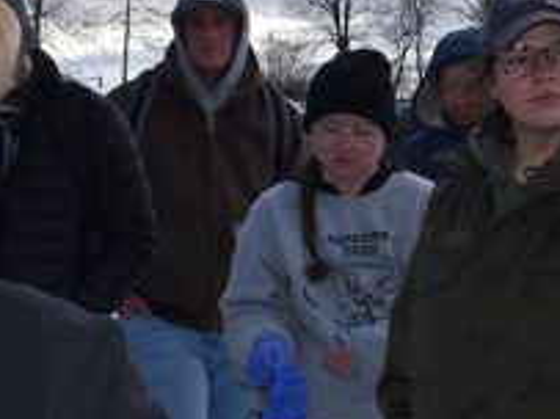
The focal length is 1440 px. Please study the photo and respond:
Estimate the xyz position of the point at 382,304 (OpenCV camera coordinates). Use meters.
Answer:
(0.31, 0.28, 4.30)

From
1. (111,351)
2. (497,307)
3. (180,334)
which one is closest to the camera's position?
(111,351)

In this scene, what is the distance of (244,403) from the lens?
16.7 feet

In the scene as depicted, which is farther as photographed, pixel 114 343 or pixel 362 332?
pixel 362 332

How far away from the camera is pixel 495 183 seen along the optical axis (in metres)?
3.21

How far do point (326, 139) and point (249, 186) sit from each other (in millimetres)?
1026

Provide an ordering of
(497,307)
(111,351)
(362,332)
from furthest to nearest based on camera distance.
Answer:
(362,332)
(497,307)
(111,351)

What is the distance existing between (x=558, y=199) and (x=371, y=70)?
59.2 inches

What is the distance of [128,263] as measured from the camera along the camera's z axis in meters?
4.61

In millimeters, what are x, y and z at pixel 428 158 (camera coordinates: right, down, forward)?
(561, -191, 5409)

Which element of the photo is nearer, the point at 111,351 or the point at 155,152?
the point at 111,351

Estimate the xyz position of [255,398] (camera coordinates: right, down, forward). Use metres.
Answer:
(-0.06, 0.54, 4.25)

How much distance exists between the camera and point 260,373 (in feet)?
13.6

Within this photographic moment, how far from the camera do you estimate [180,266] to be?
5.11 metres

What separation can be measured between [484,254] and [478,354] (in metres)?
0.21

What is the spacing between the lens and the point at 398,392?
3.38m

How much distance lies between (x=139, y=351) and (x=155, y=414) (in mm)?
3722

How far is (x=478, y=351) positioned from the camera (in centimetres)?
304

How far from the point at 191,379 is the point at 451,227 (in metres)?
1.99

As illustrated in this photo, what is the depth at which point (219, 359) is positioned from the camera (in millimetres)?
5155

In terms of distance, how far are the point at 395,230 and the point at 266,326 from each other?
0.48 metres

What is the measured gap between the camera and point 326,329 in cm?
425
